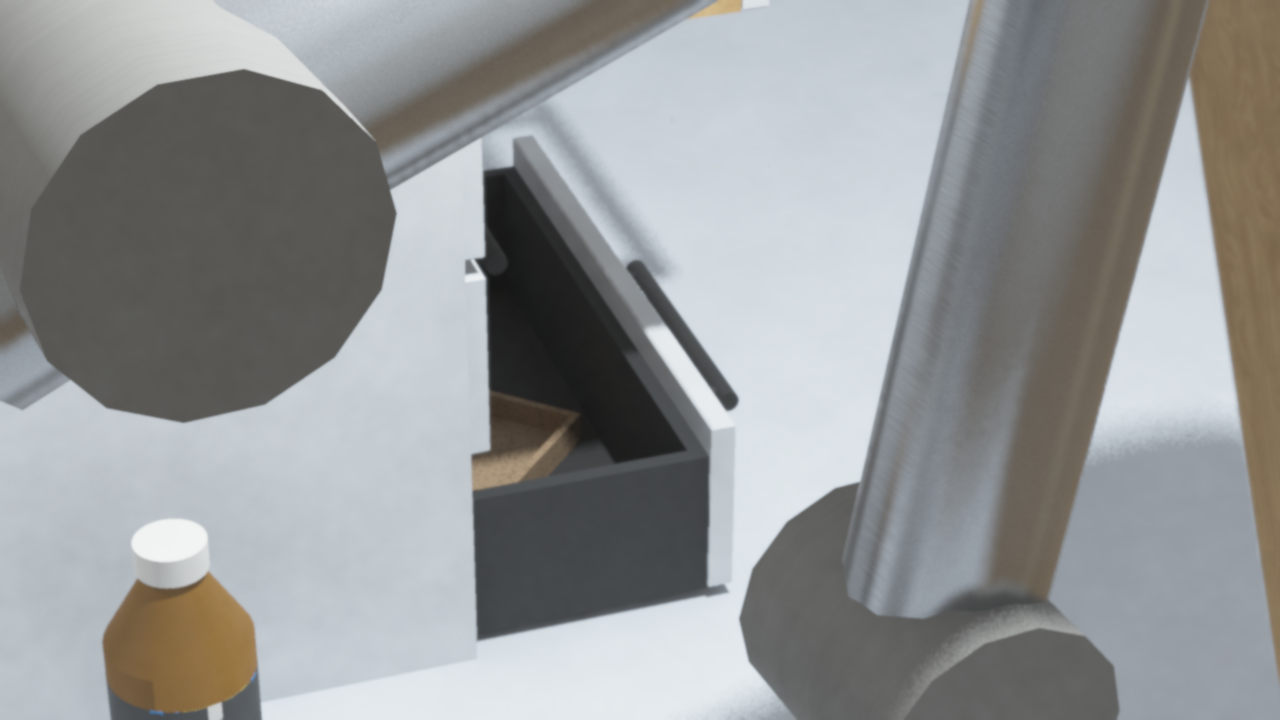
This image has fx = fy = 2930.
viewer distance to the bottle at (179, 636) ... 117 centimetres
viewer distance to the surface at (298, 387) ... 126 centimetres
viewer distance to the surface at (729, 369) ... 159 centimetres
